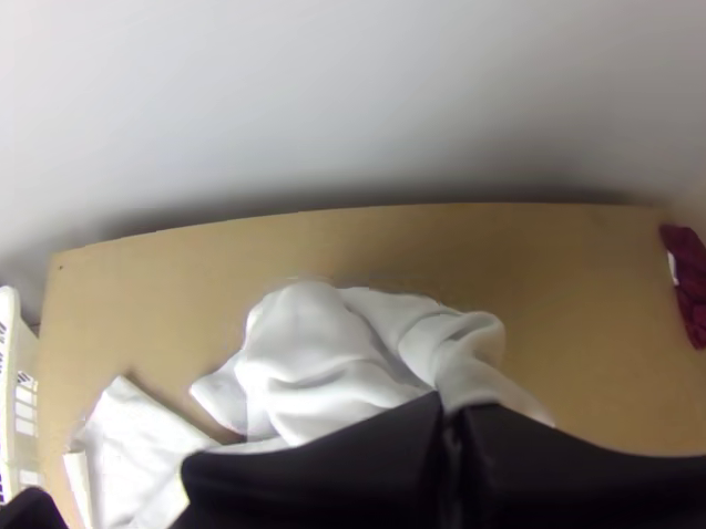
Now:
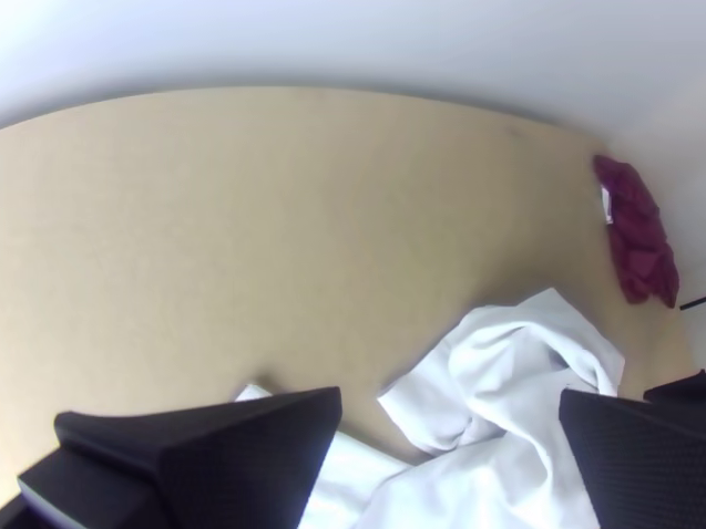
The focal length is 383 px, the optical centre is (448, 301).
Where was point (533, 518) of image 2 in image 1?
hidden
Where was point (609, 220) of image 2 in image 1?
[675, 282]
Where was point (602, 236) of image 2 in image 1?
[671, 296]
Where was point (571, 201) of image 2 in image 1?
[642, 271]
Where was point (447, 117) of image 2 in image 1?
[541, 216]
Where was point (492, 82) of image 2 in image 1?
[569, 173]
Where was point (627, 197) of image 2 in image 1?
[689, 259]
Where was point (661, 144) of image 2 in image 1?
out of view
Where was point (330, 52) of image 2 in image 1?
[441, 166]
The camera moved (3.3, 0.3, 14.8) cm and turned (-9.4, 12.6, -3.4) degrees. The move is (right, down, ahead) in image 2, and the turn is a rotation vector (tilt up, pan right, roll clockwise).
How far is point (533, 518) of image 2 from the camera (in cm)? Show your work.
Match in image 1: hidden, so can't triangulate
Depth ≈ 24.2 cm
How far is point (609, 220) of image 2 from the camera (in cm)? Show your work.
Match in image 1: (675, 282)
Lens distortion: too large to triangulate
Depth ≈ 58.9 cm
